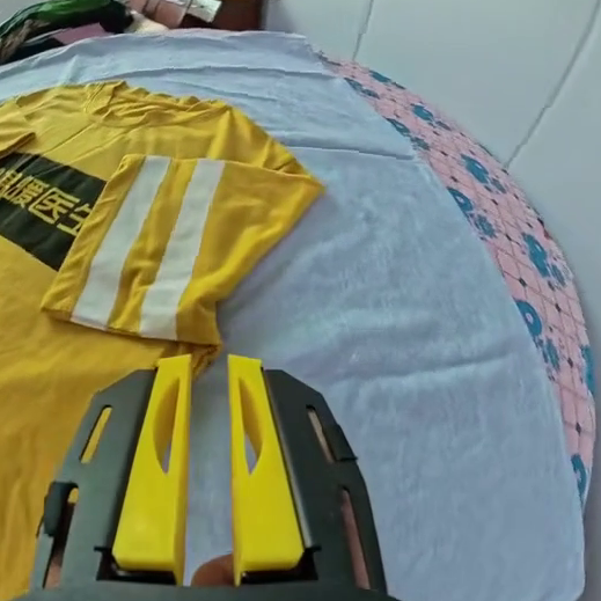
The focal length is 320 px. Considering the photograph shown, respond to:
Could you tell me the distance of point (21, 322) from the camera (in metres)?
0.190

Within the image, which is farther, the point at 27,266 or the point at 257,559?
the point at 27,266

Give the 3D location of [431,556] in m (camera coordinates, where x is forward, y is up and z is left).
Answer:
(0.190, -0.181, -0.114)

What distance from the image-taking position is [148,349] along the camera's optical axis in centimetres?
20.8

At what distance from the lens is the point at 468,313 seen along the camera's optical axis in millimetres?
334

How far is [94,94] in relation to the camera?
0.413 m

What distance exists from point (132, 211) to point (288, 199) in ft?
0.510

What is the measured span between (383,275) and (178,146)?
0.275 meters

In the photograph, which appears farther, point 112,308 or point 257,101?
point 257,101

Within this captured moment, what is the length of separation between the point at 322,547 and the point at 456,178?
59.5cm

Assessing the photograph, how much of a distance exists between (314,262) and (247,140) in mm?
201

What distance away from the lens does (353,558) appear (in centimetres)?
5.5

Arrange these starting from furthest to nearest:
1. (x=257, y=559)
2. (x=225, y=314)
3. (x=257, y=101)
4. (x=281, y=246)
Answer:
1. (x=257, y=101)
2. (x=281, y=246)
3. (x=225, y=314)
4. (x=257, y=559)

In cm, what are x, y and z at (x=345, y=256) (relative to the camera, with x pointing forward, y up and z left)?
(32.0, 4.3, -4.4)

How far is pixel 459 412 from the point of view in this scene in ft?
0.864

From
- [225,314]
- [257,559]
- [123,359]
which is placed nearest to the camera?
[257,559]

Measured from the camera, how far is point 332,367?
0.249 m

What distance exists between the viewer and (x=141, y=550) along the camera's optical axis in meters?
0.045

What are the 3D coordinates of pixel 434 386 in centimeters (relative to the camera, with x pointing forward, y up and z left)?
(27.0, -6.8, -12.0)

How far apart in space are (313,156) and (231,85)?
0.245 m

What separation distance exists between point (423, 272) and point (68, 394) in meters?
0.345

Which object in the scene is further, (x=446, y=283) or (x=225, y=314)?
(x=446, y=283)

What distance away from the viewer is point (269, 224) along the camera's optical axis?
30.9 centimetres
